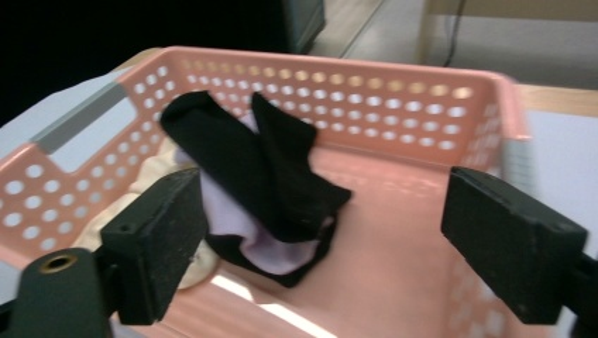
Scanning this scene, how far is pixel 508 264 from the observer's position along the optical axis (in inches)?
2.79

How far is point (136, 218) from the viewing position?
0.067m

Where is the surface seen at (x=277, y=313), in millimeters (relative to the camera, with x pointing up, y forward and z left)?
(-88, 185, 13)

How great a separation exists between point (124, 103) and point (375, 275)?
0.374 metres

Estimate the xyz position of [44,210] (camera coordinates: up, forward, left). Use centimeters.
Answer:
(-3.0, 21.7, 18.1)

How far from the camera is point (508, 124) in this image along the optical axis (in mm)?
161

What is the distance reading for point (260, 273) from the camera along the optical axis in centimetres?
19.1

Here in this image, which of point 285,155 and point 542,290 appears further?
point 285,155

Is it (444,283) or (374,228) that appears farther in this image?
(374,228)

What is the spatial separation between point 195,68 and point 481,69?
1.554 m

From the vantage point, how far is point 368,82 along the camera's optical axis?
0.226 metres

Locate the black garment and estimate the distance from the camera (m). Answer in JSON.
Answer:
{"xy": [265, 165], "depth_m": 0.192}

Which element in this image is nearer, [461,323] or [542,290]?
[542,290]

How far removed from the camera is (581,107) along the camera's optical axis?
0.294 m

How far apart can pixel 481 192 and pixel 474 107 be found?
0.494ft

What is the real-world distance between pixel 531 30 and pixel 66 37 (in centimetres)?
211.5

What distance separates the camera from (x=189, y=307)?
196mm

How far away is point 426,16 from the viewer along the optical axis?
1263mm
